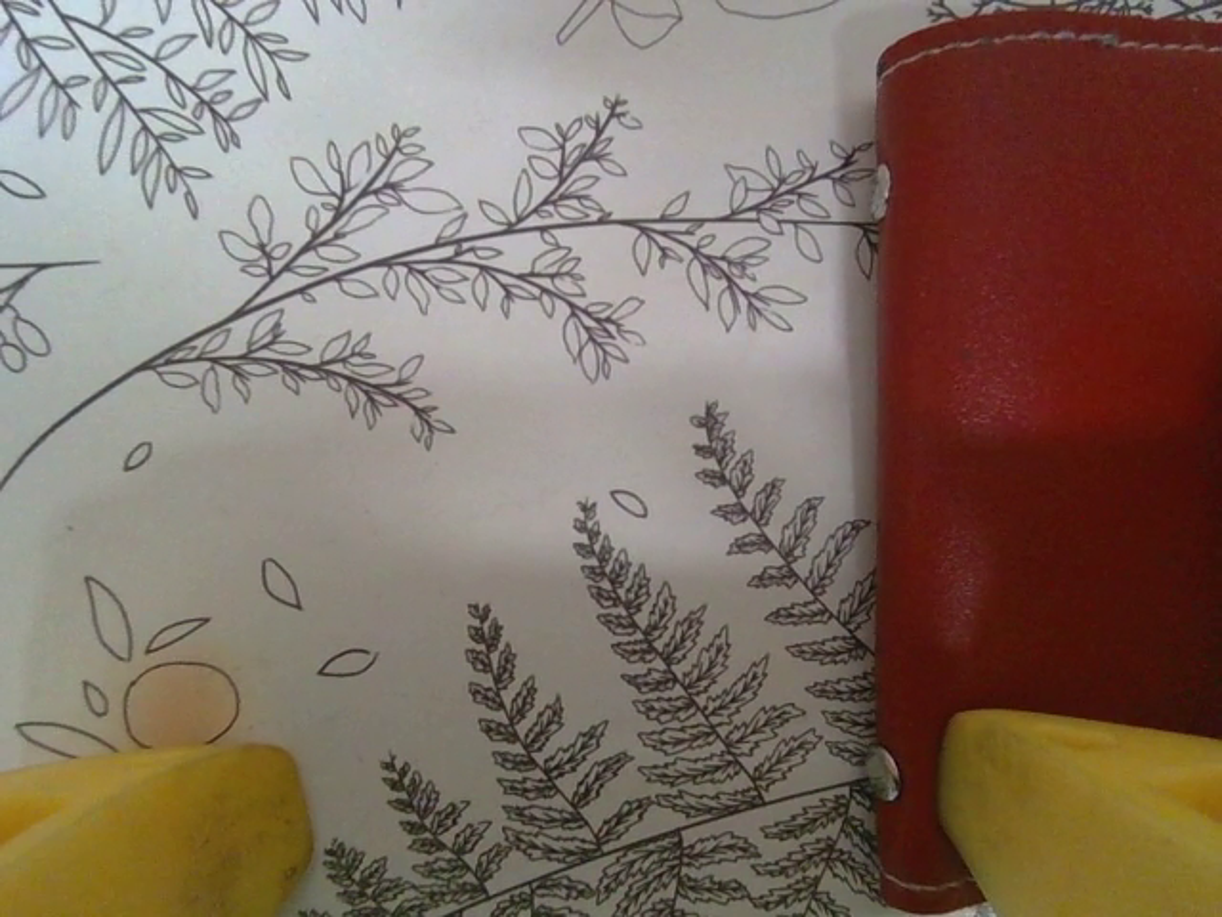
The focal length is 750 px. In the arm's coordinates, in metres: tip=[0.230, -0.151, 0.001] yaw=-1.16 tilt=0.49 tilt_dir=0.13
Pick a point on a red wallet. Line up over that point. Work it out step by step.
Red wallet: pixel (1051, 142)
Spot straight below the gripper: (631, 731)
Gap right in the picture ≈ 0.049 m
Gap up in the picture ≈ 0.070 m
Picture right, in the arm's axes = (cos(yaw), sin(yaw)) = (cos(-1.16), sin(-1.16)) = (0.399, -0.917)
Picture up, in the arm's axes = (-sin(yaw), cos(yaw)) = (0.917, 0.399)
Move = gap right · picture right + gap up · picture up = 0.049 · (0.399, -0.917) + 0.070 · (0.917, 0.399) = (0.084, -0.017) m
New position = tip + move = (0.230, -0.151) + (0.084, -0.017) = (0.314, -0.168) m
Distance to move = √(0.084² + (-0.017)²) = 0.086 m
Lined up to begin with (within 0.02 m)? 0.086 ≥ 0.02, so no
